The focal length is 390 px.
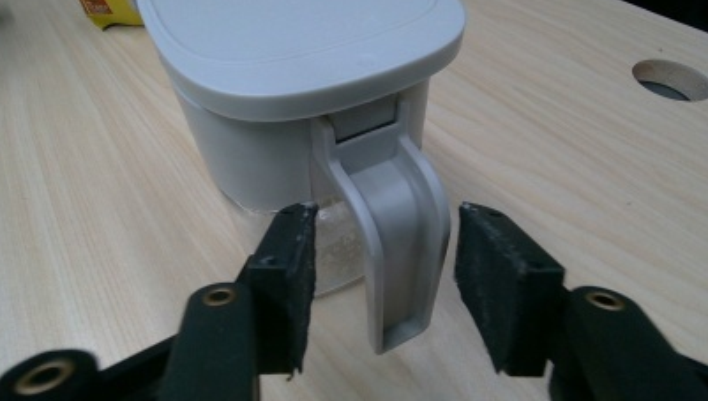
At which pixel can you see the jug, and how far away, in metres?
(302,105), 0.077 metres

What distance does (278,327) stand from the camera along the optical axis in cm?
7.2

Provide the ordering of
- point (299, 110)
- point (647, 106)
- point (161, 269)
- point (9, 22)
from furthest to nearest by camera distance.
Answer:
point (9, 22)
point (647, 106)
point (161, 269)
point (299, 110)

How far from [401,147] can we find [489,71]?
0.700 ft

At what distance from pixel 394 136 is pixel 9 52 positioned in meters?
0.354

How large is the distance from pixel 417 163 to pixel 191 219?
0.468 feet

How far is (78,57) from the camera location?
28.7cm

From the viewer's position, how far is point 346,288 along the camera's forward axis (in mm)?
170

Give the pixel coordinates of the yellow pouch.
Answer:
(108, 7)

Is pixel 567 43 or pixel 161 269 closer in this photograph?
pixel 161 269

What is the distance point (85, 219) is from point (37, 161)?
62mm

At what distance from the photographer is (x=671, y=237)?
0.186 m

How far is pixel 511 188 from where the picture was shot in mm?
205

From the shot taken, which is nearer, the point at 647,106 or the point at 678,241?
the point at 678,241

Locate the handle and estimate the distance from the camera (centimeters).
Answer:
[399, 248], 9.3 centimeters

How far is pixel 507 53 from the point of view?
11.29 inches

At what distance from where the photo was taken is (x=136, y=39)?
302 millimetres

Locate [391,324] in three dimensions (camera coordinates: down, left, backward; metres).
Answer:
(0.038, -0.011, -0.117)

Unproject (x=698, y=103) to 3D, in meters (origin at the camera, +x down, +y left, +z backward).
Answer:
(-0.063, -0.222, -0.249)

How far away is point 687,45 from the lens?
0.293 meters
